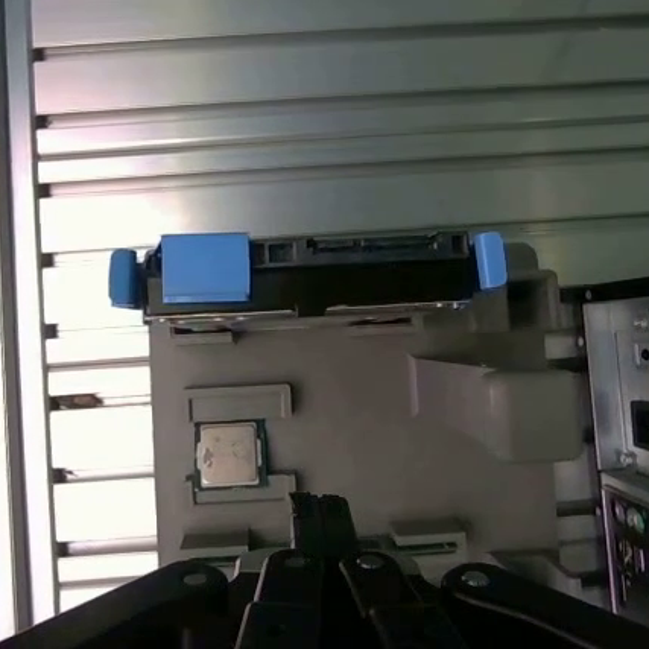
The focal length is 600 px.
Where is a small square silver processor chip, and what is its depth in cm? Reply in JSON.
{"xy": [228, 447], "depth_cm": 31.6}
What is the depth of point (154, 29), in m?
0.345
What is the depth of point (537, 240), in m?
0.343
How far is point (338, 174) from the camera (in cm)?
34.3
